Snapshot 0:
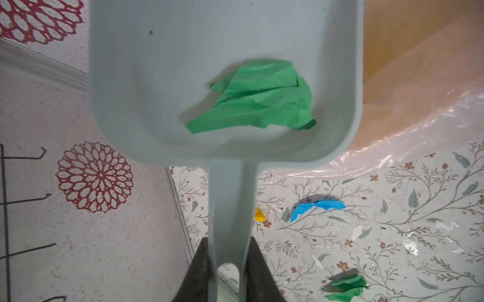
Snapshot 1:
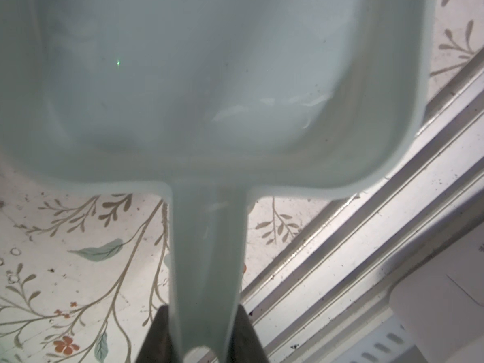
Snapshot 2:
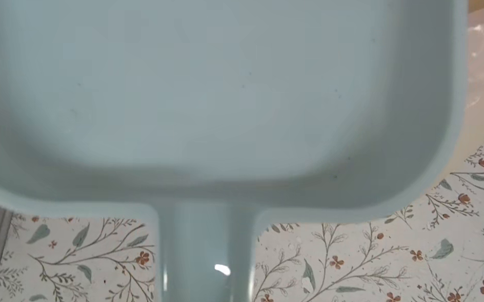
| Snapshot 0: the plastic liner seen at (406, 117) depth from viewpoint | 12 cm |
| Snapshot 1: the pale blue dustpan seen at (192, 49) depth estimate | 9 cm |
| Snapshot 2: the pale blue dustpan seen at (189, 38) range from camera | 9 cm |
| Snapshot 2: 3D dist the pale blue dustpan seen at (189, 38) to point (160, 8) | 1 cm |
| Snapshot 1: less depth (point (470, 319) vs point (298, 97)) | Point (298, 97) |
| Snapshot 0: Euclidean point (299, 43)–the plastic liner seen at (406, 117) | 10 cm |
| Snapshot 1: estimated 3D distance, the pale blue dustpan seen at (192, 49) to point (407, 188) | 13 cm |
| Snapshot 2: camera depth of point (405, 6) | 10 cm |
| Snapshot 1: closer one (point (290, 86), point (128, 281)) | Point (290, 86) |
